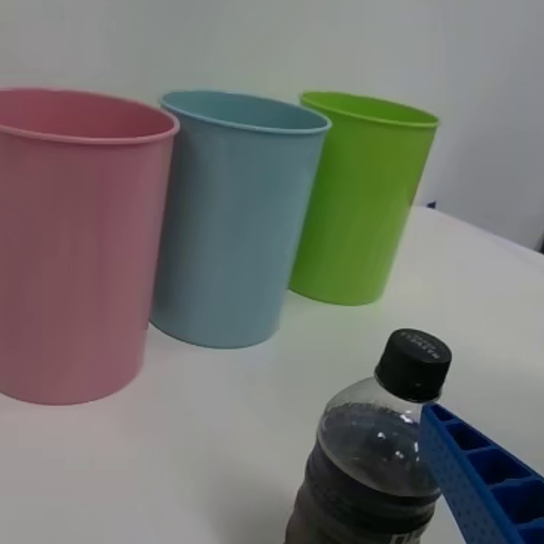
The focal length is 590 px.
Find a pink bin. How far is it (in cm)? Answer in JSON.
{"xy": [61, 245], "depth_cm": 41.3}
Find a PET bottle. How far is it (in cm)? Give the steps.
Position in the image: (364, 512)
Endpoints: (306, 466), (434, 505)
Apparent span = √((434 − 306)² + (505 − 466)²) = 134 px
Real span ≈ 6.5 cm
Distance from the camera = focal length × real span / apparent span = 590 × 6.5 / 134 = 28.6 cm
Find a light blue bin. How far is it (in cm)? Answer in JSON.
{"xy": [235, 220], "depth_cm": 52.2}
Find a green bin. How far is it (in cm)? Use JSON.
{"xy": [364, 198], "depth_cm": 64.0}
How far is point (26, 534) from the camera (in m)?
0.36
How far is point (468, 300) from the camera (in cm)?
76.2
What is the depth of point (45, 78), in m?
0.57
